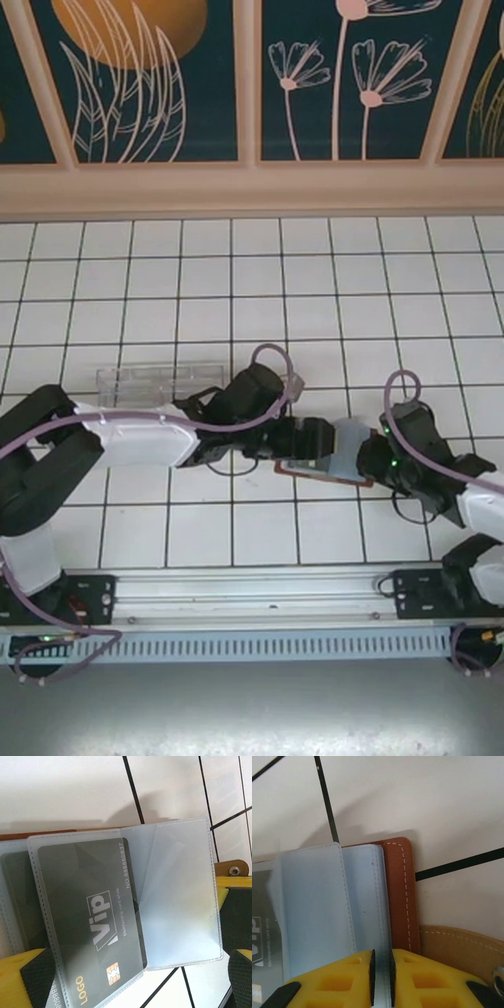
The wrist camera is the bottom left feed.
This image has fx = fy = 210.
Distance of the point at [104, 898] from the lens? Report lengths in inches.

about 4.5 inches

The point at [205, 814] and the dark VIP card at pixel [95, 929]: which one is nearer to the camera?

the dark VIP card at pixel [95, 929]

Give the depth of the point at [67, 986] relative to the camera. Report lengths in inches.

about 4.0 inches

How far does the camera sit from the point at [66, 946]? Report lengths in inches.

about 3.9 inches

